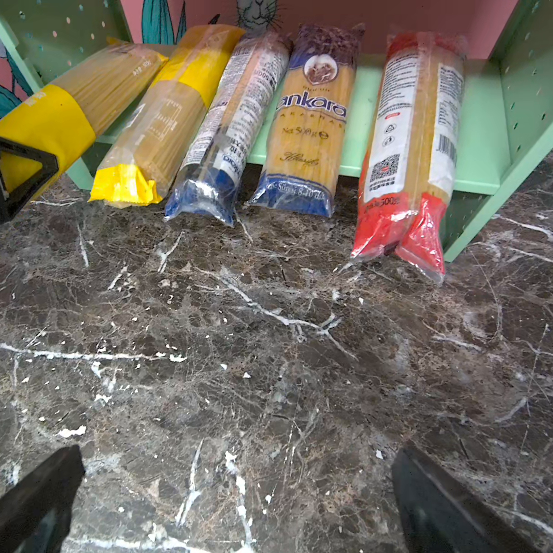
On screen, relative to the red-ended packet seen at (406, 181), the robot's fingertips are lower.
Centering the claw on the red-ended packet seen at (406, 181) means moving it 14 centimetres right and 5 centimetres up.
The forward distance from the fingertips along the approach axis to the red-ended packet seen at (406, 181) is 19 centimetres.
